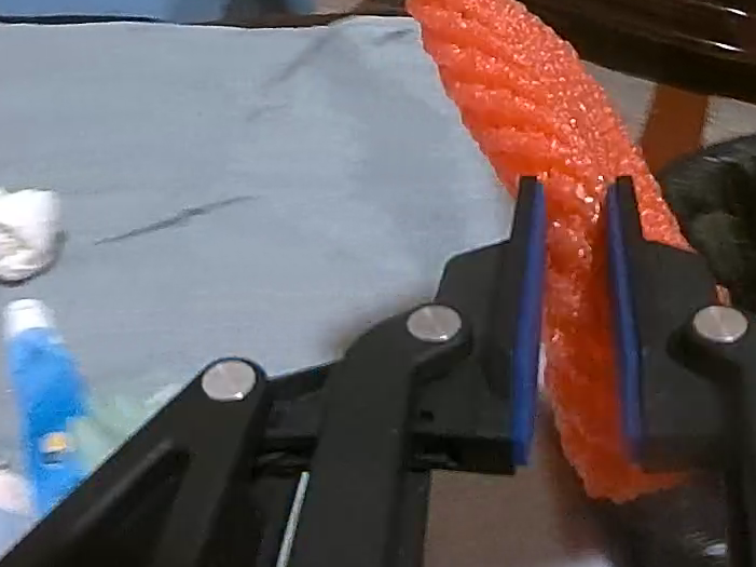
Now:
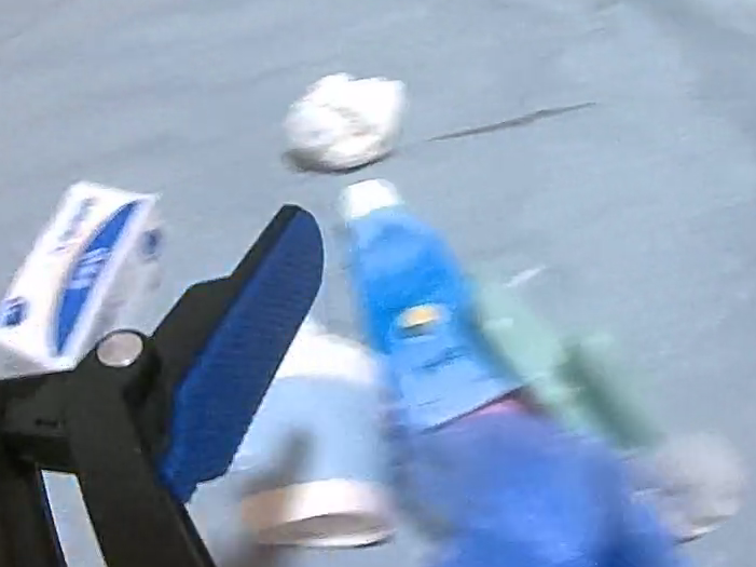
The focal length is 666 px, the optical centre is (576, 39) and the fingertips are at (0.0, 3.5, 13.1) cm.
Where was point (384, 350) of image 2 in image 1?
[32, 475]
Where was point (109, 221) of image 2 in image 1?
out of view
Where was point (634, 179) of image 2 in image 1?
[275, 284]
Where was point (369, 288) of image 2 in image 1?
[24, 411]
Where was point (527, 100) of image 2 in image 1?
[193, 194]
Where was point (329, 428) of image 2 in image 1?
out of view
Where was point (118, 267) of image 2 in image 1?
out of view
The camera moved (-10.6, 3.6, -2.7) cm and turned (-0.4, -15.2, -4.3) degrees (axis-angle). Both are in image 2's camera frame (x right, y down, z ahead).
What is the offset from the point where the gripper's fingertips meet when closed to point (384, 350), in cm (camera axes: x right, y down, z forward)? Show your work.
In image 1: (32, 475)
Lens distortion: too large to triangulate
Estimated depth: about 23.3 cm
Right of the camera: about -7.5 cm
Down from the camera: about 12.2 cm
Offset = (right, down, depth) - fingertips = (-7.5, 12.2, 23.3) - (0.0, 3.5, 13.1) = (-7.5, 8.7, 10.2) cm
Between the fingers? no
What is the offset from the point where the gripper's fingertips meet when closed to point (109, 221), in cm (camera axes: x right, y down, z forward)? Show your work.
In image 1: out of view, so can't triangulate
Estimated depth: about 24.8 cm
Right of the camera: about -22.0 cm
Down from the camera: about 8.6 cm
Offset = (right, down, depth) - fingertips = (-22.0, 8.6, 24.8) - (0.0, 3.5, 13.1) = (-22.0, 5.1, 11.7) cm
Between the fingers? no
